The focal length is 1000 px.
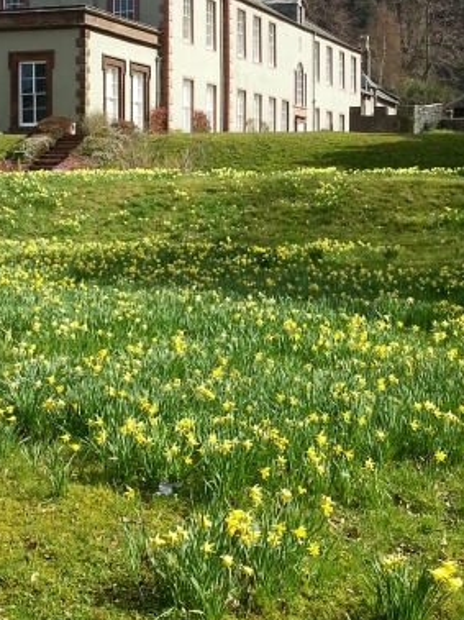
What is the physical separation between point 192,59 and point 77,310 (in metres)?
34.5

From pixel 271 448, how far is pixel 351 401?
86 centimetres

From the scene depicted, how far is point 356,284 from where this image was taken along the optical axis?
1090 cm

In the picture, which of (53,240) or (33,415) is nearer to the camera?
(33,415)

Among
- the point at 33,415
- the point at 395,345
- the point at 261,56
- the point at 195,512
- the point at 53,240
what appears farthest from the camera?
the point at 261,56

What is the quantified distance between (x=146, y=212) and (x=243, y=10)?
31.2 m

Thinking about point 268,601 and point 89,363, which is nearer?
point 268,601

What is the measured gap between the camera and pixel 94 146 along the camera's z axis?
30214 mm

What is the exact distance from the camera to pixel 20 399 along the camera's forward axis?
18.7ft

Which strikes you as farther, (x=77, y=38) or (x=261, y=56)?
(x=261, y=56)

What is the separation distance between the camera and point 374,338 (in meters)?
7.86

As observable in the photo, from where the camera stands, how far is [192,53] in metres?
41.3

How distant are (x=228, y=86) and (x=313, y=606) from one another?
4211 centimetres

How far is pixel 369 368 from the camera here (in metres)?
6.88

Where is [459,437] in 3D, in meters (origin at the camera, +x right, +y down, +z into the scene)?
(1.25, 0.69, 5.55)

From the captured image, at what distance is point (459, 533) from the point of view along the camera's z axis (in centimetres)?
461

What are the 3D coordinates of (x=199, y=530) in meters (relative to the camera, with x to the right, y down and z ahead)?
(-0.13, 0.89, 4.13)

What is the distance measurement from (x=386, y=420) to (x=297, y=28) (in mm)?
50053

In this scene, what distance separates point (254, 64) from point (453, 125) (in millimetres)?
10283

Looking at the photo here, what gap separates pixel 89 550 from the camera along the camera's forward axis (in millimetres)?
4297

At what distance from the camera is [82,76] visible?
111 ft

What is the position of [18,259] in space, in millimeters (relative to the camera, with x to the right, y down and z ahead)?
(-2732, -646, 12761)

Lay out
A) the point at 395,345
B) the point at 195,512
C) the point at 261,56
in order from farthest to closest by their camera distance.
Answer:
the point at 261,56, the point at 395,345, the point at 195,512
